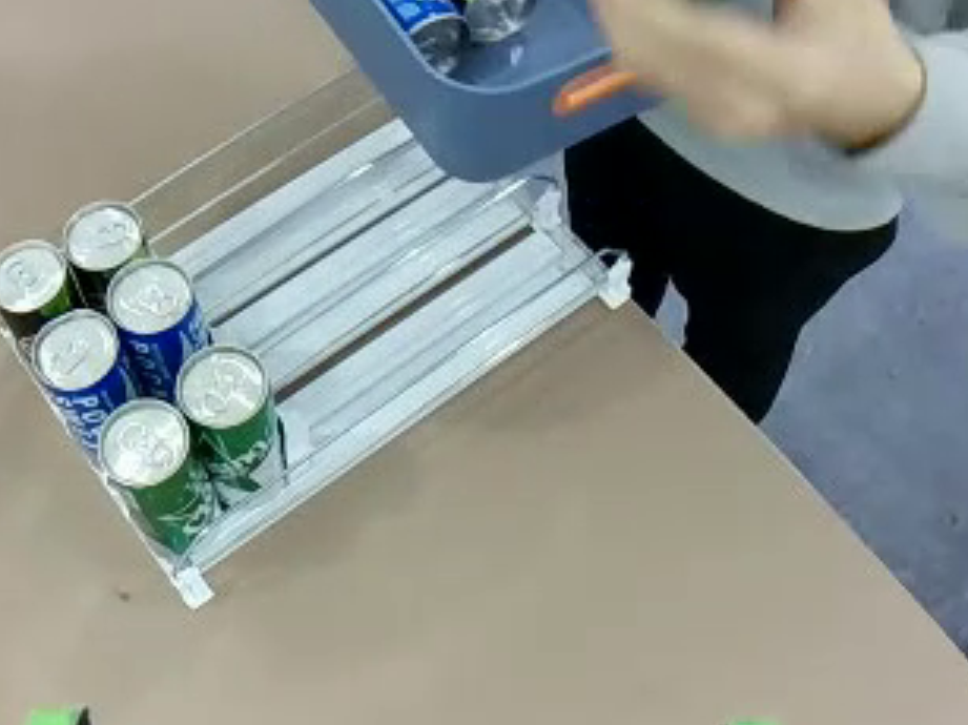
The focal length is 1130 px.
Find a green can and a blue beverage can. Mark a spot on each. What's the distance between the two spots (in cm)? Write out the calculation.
Green can: pixel (149, 461), depth ≈ 60.6 cm
Blue beverage can: pixel (149, 297), depth ≈ 64.6 cm
Offset across the image ≈ 9.4 cm
Depth offset = 64.6 - 60.6 = 4.0 cm
Straight-line distance = sqrt(offset across the image^2 + depth offset^2) = sqrt(9.4^2 + 4.0^2) = 10.2 cm
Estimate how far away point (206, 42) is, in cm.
90.9
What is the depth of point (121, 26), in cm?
92.0
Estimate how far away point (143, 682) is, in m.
0.70
